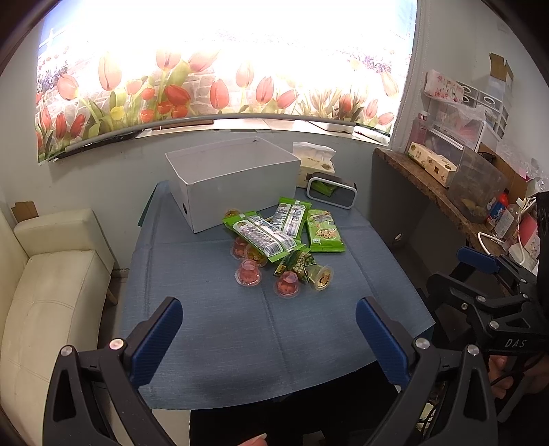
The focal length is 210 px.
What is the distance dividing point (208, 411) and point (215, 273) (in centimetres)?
24.0

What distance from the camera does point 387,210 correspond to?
3.539ft

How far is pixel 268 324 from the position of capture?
308mm

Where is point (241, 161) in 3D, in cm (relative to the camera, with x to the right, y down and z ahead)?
(-9.3, -23.8, 62.9)

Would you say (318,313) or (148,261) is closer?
(318,313)

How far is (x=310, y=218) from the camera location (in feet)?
1.615

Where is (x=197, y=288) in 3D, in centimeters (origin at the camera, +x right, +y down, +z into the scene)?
(-12.6, 8.8, 34.0)

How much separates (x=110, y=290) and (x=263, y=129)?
1011 mm

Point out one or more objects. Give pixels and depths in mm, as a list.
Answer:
- table [213, 343]: 274 mm

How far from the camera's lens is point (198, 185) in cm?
37.2

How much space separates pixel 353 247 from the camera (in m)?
0.456

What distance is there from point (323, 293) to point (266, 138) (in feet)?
1.846

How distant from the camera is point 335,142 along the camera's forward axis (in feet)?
2.439

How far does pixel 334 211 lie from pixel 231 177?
0.296m

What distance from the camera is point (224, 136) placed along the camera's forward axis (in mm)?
644

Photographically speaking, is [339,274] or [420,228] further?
[420,228]

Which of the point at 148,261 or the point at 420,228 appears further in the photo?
the point at 420,228

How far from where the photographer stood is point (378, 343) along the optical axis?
80 millimetres
